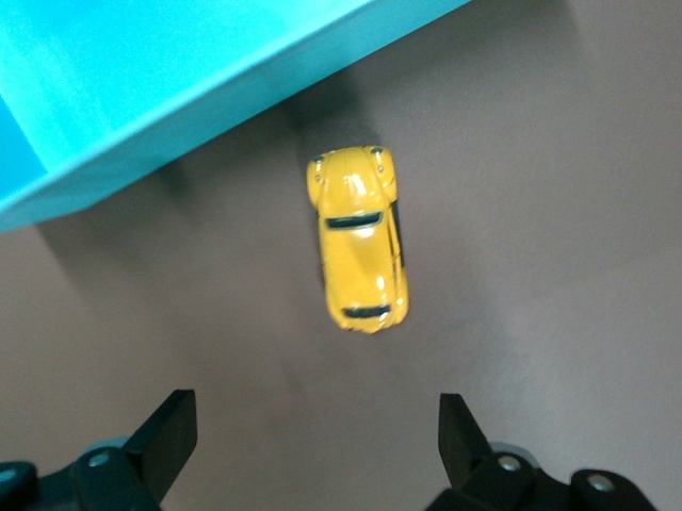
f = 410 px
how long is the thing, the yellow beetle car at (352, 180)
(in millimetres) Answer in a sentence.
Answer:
The real-world length of the yellow beetle car at (352, 180) comes to approximately 102 millimetres.
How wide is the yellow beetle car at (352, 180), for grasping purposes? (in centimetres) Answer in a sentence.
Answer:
The yellow beetle car at (352, 180) measures 4.3 centimetres across.
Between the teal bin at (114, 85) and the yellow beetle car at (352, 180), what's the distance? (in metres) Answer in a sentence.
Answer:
The distance of the teal bin at (114, 85) from the yellow beetle car at (352, 180) is about 0.151 metres.
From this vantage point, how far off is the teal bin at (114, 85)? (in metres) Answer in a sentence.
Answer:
The teal bin at (114, 85) sits 0.238 metres from the camera.
